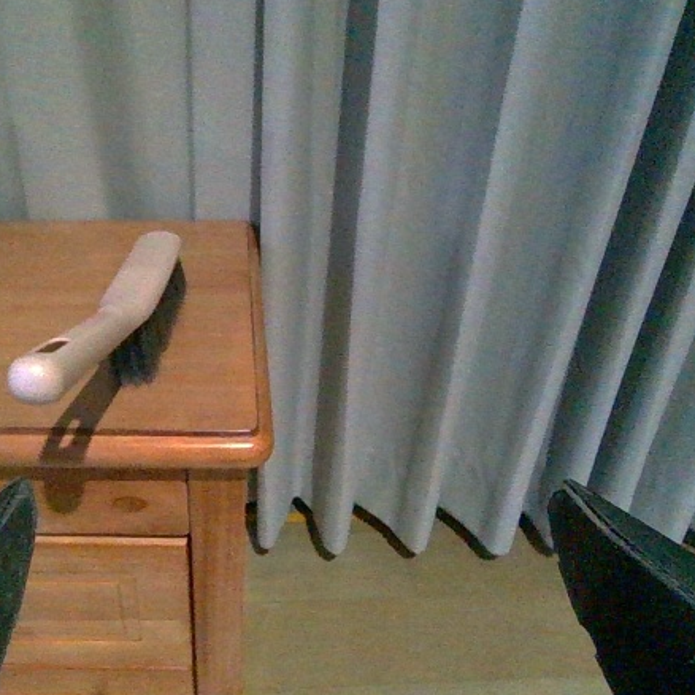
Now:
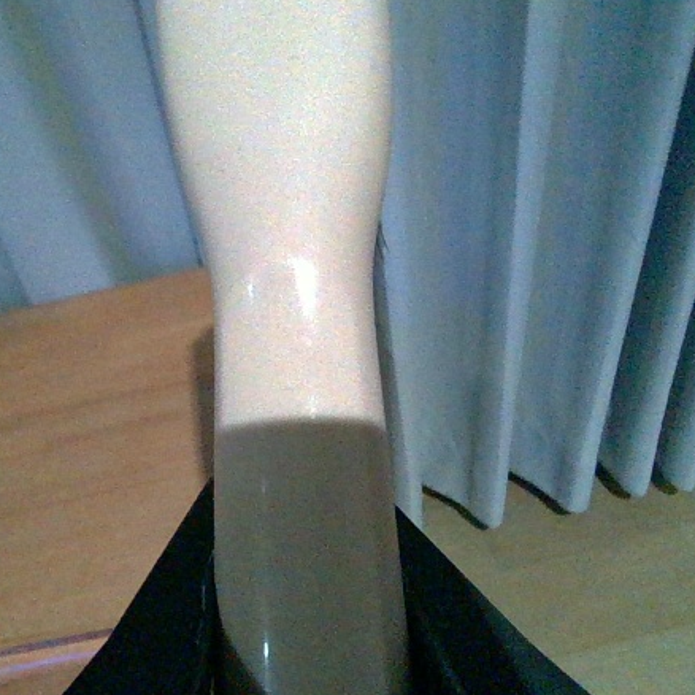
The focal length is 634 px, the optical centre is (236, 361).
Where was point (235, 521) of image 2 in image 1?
moved
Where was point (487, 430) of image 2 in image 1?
[424, 448]
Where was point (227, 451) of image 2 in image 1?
moved
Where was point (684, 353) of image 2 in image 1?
[617, 414]
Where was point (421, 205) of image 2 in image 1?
[397, 204]
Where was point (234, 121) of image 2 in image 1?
out of view
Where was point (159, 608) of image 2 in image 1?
on the gripper
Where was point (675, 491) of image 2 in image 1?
hidden
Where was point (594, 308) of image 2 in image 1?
[539, 344]
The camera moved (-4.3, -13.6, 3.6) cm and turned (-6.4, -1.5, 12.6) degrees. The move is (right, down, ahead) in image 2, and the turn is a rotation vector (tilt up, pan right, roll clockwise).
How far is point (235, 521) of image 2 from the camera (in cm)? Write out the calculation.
Match in image 1: it moved, so can't triangulate
Depth ≈ 7.6 cm
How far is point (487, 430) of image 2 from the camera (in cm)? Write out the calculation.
Match in image 1: (424, 448)
Lens distortion: small
With the camera's turn undone = (424, 448) rotated by (6.4, 1.5, -12.6) degrees = (448, 333)
Parallax in y = 333 − 430 = -97 px
Pixels from centre = 333 − 361 = -28 px
Depth = (focal length × move down − pixels from centre × move ahead) / parallax = (634 × (-13.6) − (-28) × 3.6) / (-97) = (-8622.4 − (-100.8)) / (-97) = -8521.6 / (-97) = 87.9 cm
